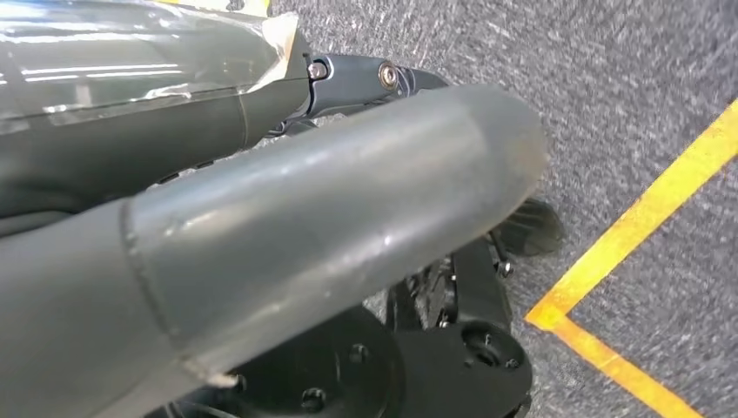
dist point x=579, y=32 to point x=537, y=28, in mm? 53 mm
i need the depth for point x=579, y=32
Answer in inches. Somewhere near 19.3 in.
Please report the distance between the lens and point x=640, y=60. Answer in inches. Estimated at 18.5 in.
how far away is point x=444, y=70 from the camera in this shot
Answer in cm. It's roughly 58.3 cm from the lens.
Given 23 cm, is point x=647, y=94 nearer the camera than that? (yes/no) no
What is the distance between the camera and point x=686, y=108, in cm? Point x=686, y=108 sits about 46.4 cm away.
